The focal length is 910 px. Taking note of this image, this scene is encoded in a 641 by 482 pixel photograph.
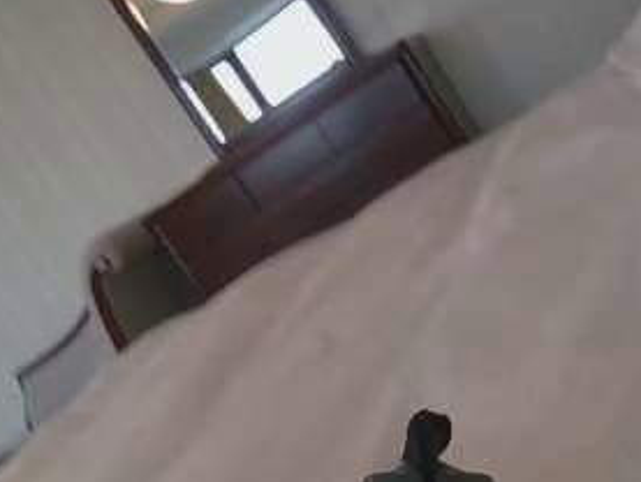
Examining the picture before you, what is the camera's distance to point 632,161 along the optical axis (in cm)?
71.0

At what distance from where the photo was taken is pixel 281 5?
3522mm

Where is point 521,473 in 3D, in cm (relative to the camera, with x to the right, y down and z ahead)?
(8.4, 9.7, 36.8)

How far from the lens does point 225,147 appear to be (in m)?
3.67

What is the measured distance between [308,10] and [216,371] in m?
2.70

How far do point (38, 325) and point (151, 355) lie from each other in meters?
2.75

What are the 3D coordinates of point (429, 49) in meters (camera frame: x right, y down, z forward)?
(0.414, -0.718, 3.447)

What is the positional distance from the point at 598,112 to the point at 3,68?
335.1 cm

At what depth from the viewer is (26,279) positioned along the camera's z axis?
160.07 inches

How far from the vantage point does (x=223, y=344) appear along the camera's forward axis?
1.13 metres

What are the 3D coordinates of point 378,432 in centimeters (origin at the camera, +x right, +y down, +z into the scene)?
(3.4, 11.4, 53.2)

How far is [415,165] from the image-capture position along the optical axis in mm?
3110

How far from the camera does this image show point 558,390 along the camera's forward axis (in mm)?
426

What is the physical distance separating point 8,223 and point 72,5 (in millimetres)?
984

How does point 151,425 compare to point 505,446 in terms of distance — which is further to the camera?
point 151,425

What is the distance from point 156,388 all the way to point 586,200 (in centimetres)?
60.9

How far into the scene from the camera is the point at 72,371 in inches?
156.27

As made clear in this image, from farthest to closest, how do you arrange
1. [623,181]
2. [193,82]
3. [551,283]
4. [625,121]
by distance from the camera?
[193,82], [625,121], [623,181], [551,283]

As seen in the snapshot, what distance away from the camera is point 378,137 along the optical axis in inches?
122.89

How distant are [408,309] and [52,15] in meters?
3.35

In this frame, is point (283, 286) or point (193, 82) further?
point (193, 82)

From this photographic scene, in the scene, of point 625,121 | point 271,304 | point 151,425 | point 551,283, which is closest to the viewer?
point 551,283

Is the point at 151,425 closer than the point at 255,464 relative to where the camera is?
No
